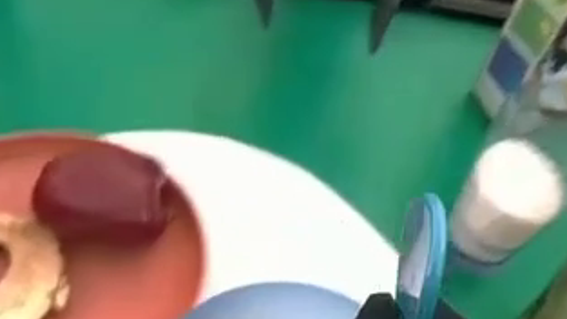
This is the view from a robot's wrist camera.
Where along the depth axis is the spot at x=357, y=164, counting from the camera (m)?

~0.526 m

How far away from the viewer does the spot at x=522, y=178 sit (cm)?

~40.4 cm

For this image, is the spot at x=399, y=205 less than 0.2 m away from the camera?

no

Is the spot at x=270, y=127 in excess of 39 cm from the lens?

yes

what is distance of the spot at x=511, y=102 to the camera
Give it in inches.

~21.5 in

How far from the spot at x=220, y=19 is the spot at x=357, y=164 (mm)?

~216 mm

